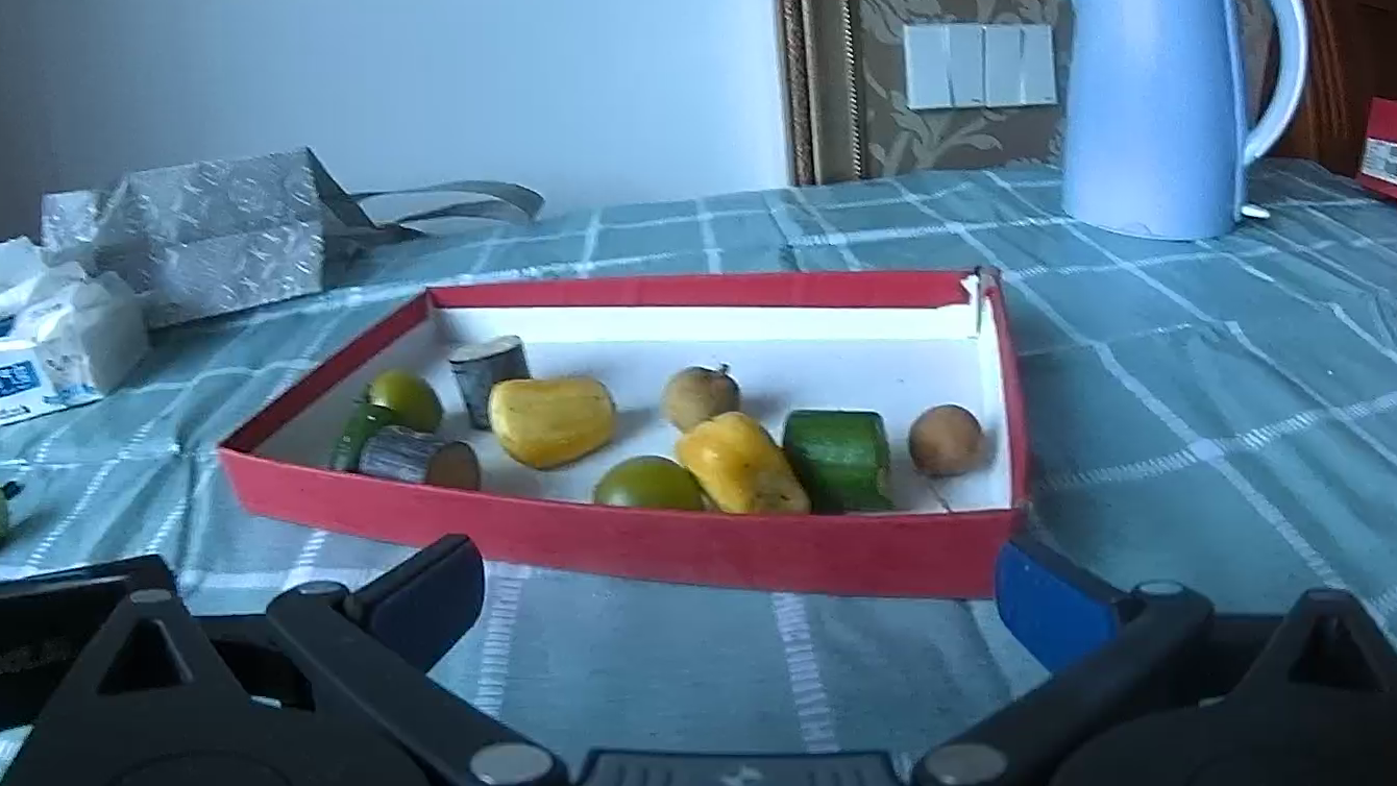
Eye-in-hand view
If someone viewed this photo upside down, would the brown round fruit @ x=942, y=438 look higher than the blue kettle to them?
Yes.
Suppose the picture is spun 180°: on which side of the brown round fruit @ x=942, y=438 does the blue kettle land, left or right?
Left.
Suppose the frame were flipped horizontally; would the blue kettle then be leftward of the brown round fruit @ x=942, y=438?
Yes.
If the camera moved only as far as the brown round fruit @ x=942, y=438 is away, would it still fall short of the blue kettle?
Yes.
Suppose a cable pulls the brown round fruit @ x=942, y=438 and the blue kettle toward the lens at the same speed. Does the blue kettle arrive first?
No.
